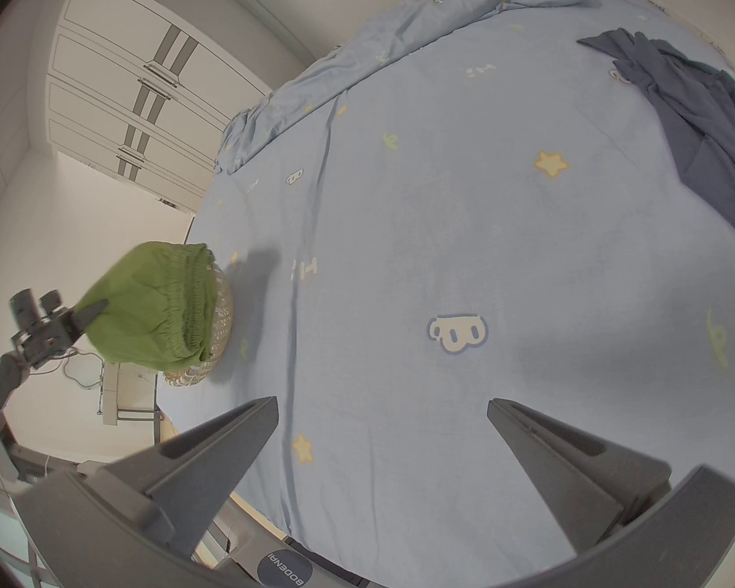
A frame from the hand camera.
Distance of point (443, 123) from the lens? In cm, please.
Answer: 26.2 centimetres
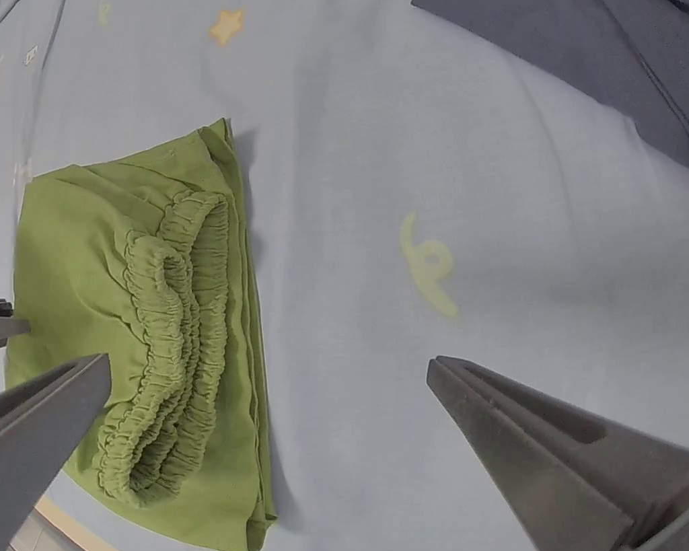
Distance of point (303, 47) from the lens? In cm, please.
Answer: 19.4 centimetres
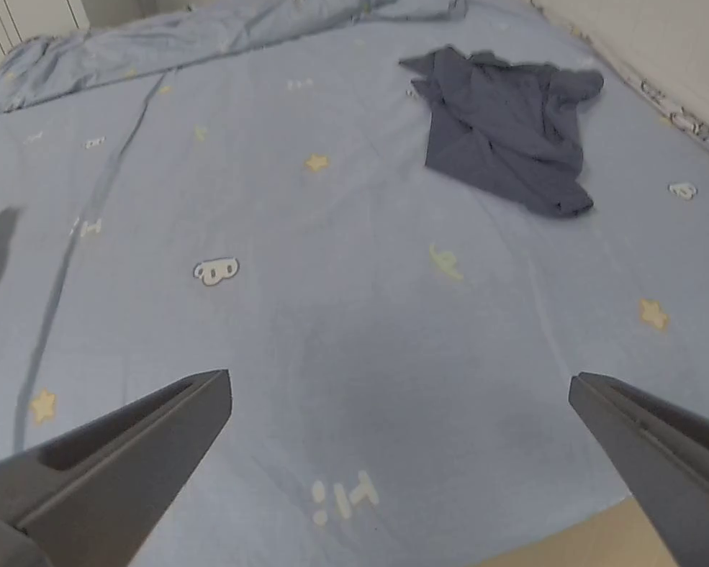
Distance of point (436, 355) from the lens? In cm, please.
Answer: 32.1 centimetres
